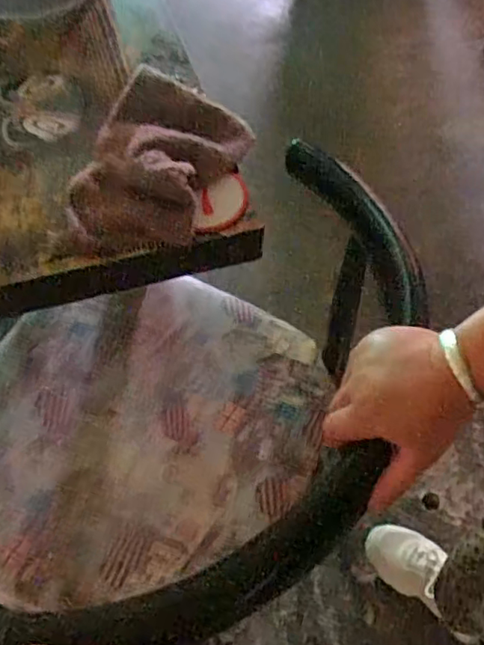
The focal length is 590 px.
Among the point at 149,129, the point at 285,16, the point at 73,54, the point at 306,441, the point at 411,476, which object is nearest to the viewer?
the point at 411,476

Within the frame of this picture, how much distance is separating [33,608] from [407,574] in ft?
2.10

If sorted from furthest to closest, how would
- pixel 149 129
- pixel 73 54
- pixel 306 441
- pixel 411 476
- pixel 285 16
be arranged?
pixel 285 16, pixel 306 441, pixel 73 54, pixel 149 129, pixel 411 476

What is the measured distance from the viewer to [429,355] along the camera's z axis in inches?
15.20

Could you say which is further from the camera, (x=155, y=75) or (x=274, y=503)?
(x=274, y=503)

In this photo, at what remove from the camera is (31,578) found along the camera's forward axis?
24.78 inches

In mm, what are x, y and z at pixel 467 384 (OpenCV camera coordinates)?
(143, 39, 371)

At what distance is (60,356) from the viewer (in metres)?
0.79

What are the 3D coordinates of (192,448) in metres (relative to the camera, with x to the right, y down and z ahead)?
(-0.060, 0.153, 0.721)

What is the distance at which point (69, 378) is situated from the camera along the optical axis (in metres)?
0.77

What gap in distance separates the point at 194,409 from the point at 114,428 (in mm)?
100

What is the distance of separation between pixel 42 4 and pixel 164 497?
57.0 centimetres

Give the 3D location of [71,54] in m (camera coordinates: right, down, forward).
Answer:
(-0.190, -0.298, 0.655)

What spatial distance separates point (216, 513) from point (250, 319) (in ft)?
0.90

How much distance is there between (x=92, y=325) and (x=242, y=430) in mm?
252

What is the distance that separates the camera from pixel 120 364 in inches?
30.52

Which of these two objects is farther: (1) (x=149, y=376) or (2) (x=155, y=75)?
(1) (x=149, y=376)

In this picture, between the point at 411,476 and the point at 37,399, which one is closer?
the point at 411,476

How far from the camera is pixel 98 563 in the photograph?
0.64 metres

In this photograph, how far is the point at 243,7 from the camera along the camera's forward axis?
206.8 centimetres

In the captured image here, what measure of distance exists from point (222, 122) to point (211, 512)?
16.99 inches

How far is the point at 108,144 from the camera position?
55.3 cm

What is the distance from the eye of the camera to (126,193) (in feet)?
1.67
